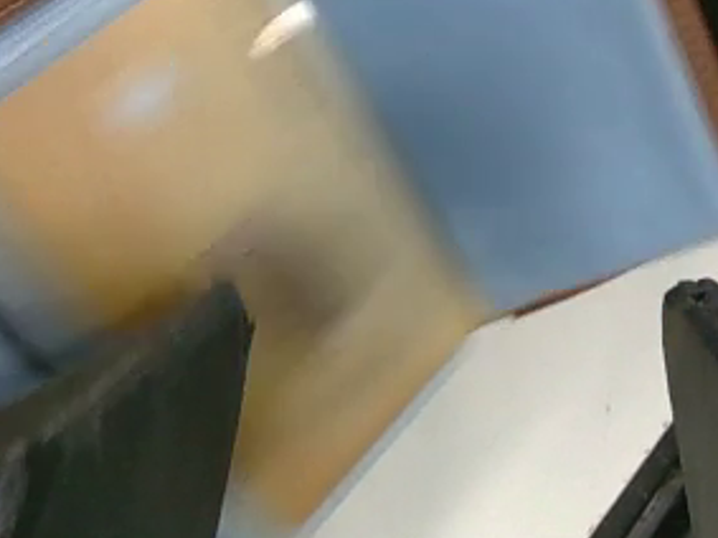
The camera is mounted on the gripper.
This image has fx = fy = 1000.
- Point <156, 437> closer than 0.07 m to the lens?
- No.
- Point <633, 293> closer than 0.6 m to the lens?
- Yes.
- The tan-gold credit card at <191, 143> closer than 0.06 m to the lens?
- No.
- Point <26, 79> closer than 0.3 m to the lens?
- Yes.
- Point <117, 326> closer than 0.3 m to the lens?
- Yes.
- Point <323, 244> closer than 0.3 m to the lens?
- Yes.
